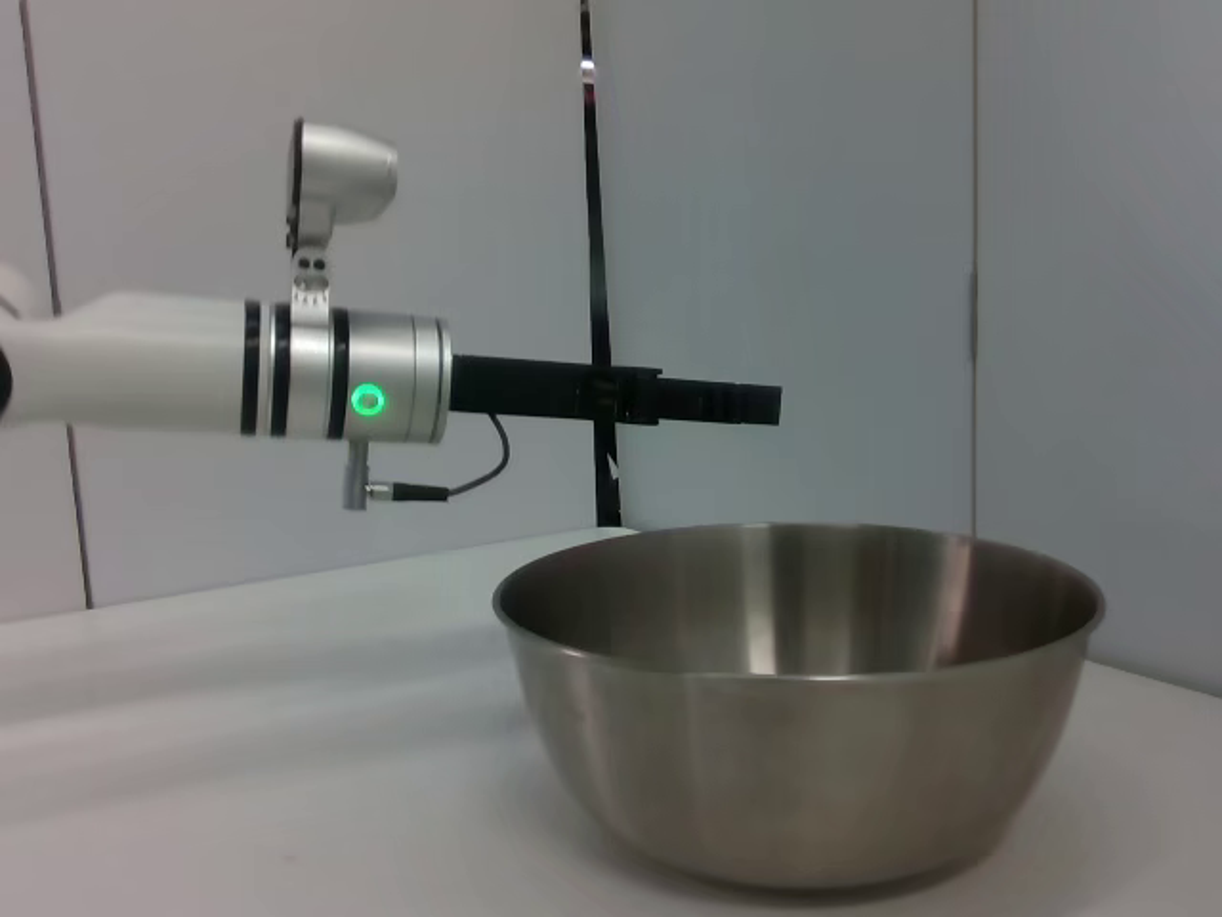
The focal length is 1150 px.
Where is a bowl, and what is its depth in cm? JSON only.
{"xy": [802, 705], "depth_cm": 34.7}
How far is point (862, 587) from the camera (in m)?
0.52
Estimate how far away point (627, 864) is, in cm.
41.6
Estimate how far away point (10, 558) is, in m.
0.77
